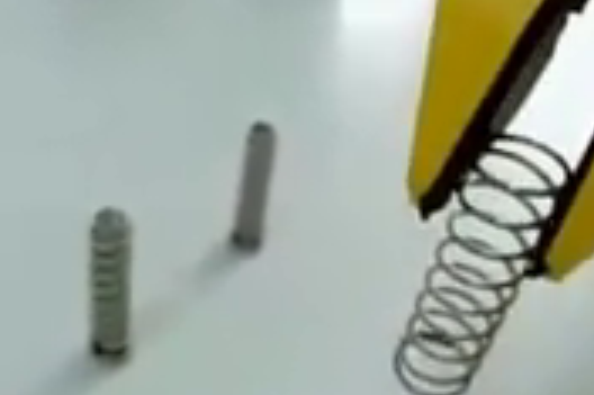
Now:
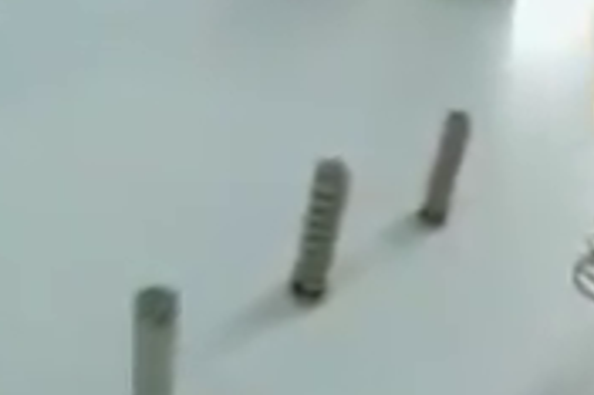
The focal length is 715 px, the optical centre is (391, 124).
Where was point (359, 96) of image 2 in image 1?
[173, 102]
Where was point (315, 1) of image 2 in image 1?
out of view
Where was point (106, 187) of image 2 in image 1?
out of view
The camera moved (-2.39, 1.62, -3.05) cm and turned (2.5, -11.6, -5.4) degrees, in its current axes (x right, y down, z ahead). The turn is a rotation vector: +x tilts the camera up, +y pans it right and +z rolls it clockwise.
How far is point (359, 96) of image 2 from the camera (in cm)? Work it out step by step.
In image 1: (173, 102)
Lens distortion: too large to triangulate
Estimated depth ~ 48.3 cm
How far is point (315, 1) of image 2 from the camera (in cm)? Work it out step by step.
In image 1: out of view, so can't triangulate
Estimated depth ~ 67.6 cm
